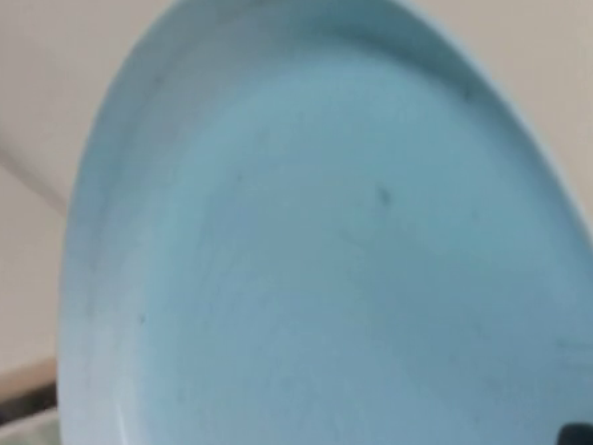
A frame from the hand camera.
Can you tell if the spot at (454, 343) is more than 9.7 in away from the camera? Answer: no
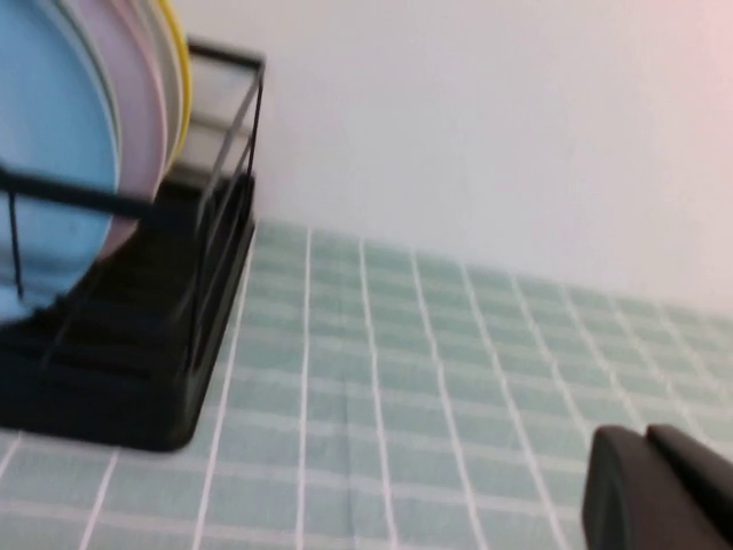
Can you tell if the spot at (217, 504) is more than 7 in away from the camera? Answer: yes
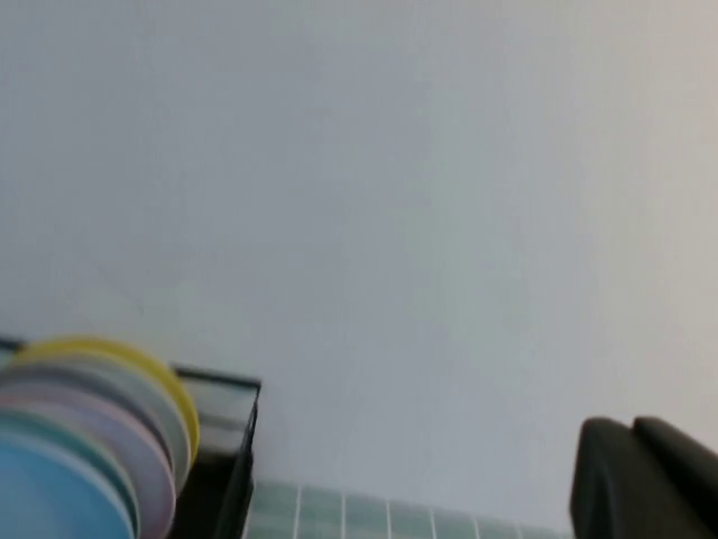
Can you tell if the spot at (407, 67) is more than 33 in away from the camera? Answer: no
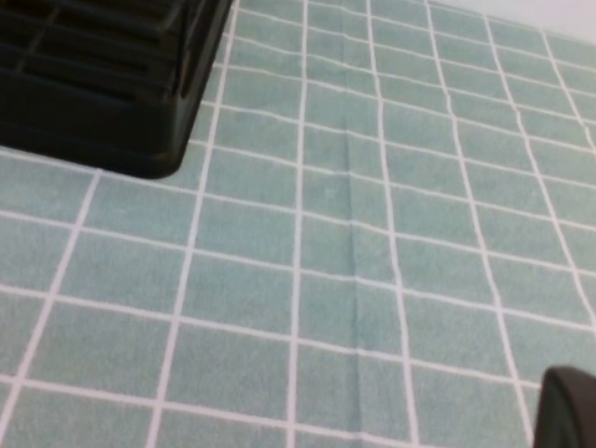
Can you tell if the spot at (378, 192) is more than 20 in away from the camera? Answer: no
